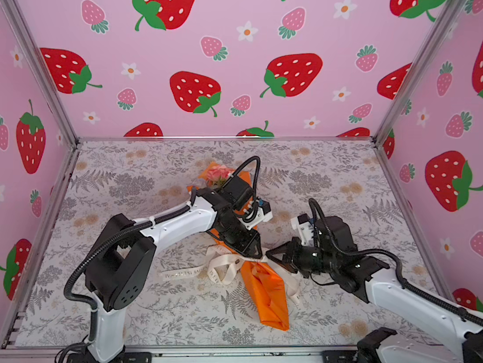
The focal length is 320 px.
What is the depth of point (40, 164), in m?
1.055
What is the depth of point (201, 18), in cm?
93.4
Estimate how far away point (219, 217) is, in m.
0.667
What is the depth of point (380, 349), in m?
0.634
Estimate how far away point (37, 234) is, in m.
1.036
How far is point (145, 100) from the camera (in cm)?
115.0
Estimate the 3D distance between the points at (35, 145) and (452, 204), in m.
1.250
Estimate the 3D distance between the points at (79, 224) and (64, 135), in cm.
40.0
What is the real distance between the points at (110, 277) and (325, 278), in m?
0.640
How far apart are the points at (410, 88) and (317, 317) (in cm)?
79.7
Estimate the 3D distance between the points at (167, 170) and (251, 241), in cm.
48.9
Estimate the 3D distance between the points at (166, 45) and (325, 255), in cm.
73.8
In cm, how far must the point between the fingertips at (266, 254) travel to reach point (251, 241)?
9.7
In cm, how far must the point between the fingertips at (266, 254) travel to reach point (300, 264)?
10.8
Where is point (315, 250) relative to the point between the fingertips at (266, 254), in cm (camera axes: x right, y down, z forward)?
9.5, -3.5, -9.6
